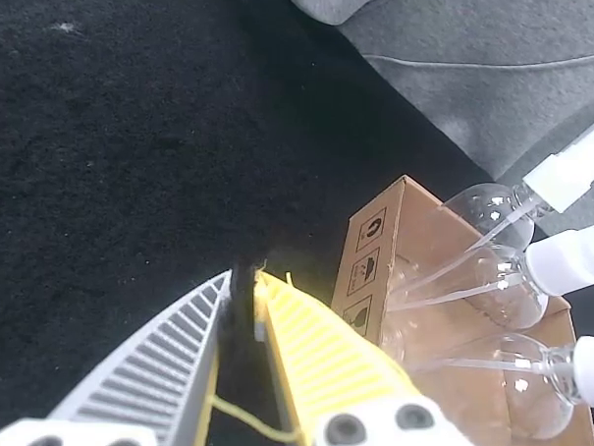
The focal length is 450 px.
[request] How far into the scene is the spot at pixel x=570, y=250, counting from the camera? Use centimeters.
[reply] 17.0 centimeters
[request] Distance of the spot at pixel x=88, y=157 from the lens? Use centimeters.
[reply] 20.9 centimeters
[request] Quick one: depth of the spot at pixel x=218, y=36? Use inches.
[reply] 12.3 inches
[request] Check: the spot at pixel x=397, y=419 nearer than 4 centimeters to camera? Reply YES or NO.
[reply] NO
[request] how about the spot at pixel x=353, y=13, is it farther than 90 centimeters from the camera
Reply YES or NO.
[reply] NO
